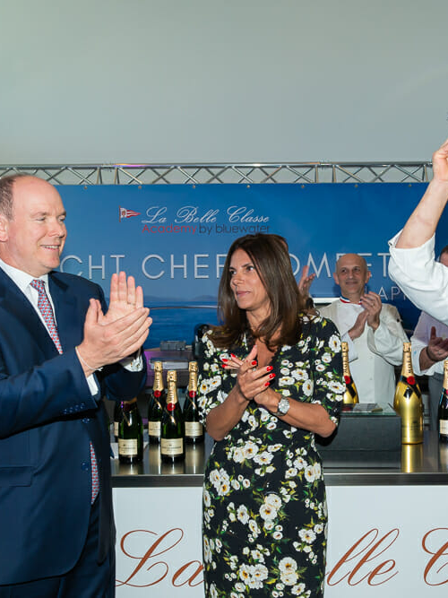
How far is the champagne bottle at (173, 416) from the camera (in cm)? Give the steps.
Edge pixels: (172, 370), (172, 462)
Real span: about 32.2 cm
Span in pixels = 462 - 370 = 92 px
Focal length: about 640 px
Depth = focal length * real span / span in pixels = 640 * 32.2 / 92 = 224.0 cm
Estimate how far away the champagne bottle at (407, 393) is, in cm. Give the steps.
Edge pixels: (409, 342), (408, 445)
Real span: about 38.0 cm
Span in pixels = sqrt((409 - 408)^2 + (445 - 342)^2) = 103 px
Depth = focal length * real span / span in pixels = 640 * 38.0 / 103 = 236.1 cm
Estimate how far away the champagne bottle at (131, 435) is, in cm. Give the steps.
Edge pixels: (130, 400), (130, 463)
Real span: about 23.2 cm
Span in pixels = 463 - 400 = 63 px
Depth = focal length * real span / span in pixels = 640 * 23.2 / 63 = 235.7 cm
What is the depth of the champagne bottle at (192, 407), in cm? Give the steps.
Edge pixels: (188, 362), (196, 442)
Real span: about 29.4 cm
Span in pixels = sqrt((196 - 188)^2 + (442 - 362)^2) = 80 px
Depth = focal length * real span / span in pixels = 640 * 29.4 / 80 = 235.2 cm
